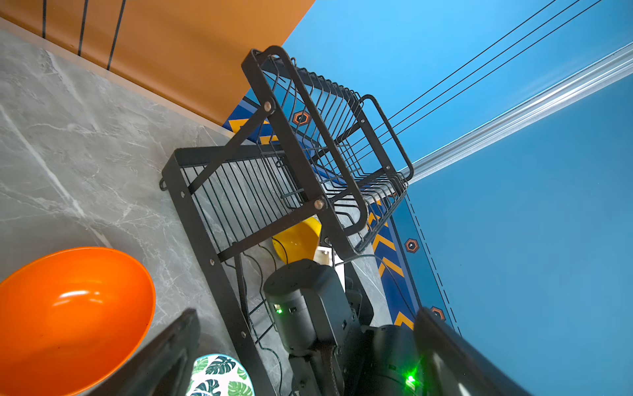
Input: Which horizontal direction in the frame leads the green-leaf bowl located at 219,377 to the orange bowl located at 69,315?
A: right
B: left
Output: B
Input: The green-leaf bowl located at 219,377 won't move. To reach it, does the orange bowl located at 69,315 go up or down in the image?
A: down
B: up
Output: A
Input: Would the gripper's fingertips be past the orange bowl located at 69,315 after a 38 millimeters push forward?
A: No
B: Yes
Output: A
